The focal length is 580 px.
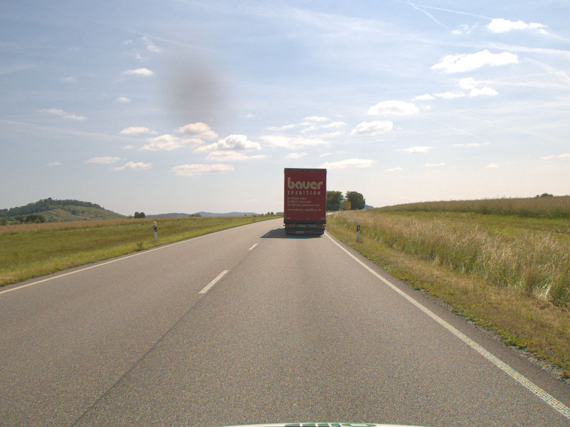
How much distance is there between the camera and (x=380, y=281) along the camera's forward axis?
12.7m

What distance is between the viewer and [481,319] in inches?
331

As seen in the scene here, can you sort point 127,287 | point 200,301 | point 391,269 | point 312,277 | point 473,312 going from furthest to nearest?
point 391,269, point 312,277, point 127,287, point 200,301, point 473,312

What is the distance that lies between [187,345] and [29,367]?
1639 millimetres

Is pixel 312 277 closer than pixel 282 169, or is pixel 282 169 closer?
pixel 312 277

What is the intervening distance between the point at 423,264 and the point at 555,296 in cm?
720

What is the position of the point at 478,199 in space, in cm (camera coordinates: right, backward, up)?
(1649, -4856, 117)

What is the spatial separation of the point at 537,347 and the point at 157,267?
1107 cm

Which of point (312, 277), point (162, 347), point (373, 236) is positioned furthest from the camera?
point (373, 236)

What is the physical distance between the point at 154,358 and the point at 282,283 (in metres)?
6.30

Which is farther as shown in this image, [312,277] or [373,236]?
[373,236]

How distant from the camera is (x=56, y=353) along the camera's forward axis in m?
6.23

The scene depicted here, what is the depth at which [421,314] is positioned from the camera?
8656mm

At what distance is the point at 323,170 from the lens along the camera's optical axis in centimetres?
3386

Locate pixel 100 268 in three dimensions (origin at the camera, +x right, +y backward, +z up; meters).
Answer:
(-4.98, -15.70, -1.42)

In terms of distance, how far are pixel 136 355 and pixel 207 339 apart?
2.96 feet

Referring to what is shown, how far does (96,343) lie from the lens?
265 inches

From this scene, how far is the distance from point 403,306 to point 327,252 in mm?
12006

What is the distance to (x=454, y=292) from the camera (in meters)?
11.0

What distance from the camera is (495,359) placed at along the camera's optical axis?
6035mm

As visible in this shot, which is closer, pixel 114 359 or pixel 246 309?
pixel 114 359

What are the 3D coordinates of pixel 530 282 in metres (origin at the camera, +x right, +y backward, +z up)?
(4.64, -10.73, -1.24)

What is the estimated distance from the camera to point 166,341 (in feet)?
22.2
